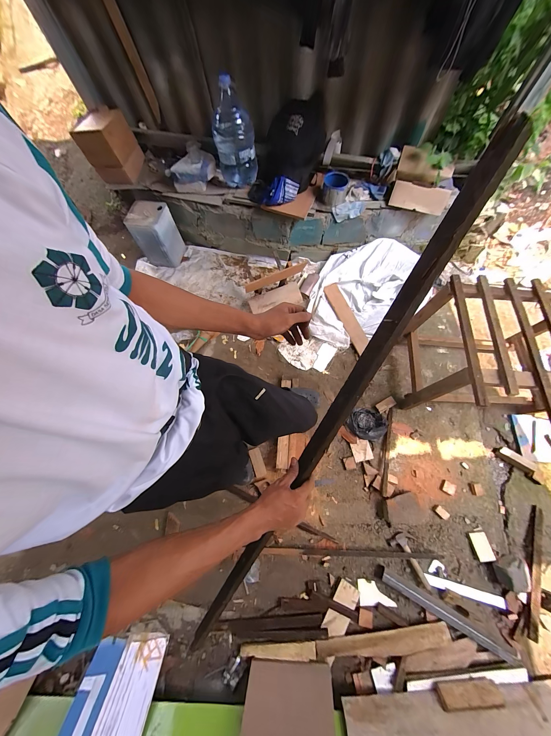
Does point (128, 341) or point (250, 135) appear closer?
point (128, 341)

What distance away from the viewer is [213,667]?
98.6 centimetres

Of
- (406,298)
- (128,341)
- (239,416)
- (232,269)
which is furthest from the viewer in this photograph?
(232,269)

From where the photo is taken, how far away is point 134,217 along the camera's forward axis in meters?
1.518

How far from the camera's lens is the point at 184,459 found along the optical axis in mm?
409

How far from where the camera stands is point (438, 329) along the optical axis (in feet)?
5.232

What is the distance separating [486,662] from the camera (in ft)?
3.067

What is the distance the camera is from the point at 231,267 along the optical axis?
5.919 ft

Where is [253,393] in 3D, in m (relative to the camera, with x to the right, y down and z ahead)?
(-0.049, 0.059, 0.531)

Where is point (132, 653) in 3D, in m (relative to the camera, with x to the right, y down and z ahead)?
(-0.626, 1.250, 1.020)

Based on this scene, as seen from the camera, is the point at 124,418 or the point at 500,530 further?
the point at 500,530

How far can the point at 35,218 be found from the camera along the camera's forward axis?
0.159 m

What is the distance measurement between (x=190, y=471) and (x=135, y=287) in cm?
33.5

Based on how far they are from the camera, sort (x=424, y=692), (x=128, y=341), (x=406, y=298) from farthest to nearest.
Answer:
(x=424, y=692), (x=406, y=298), (x=128, y=341)

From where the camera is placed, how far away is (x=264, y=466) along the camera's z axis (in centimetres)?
129.2

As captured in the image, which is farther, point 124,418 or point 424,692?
point 424,692

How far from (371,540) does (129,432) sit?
4.395 feet

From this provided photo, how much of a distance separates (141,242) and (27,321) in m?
1.912

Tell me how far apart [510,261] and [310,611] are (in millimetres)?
2622

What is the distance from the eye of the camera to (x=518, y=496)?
3.940 ft

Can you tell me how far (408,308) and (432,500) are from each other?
50.51 inches

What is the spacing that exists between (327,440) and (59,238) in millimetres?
442

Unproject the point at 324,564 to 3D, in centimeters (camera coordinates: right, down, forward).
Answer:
(23.4, 94.6, 111.8)
